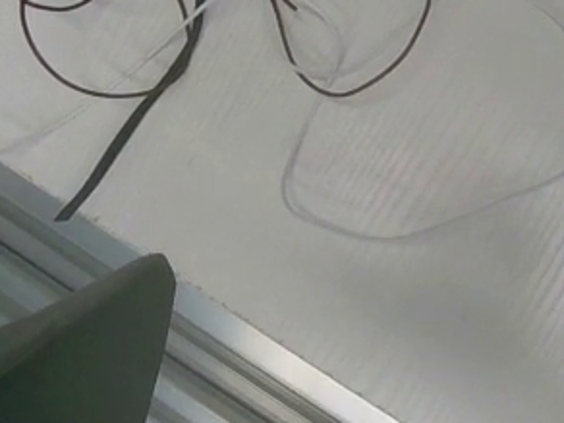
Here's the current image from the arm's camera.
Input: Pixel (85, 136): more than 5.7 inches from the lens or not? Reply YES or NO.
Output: YES.
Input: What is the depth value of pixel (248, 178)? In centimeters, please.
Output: About 34.0 centimeters.
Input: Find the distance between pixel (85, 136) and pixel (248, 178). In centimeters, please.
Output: About 7.8 centimeters.
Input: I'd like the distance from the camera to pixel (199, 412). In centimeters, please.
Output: About 34.3 centimeters.
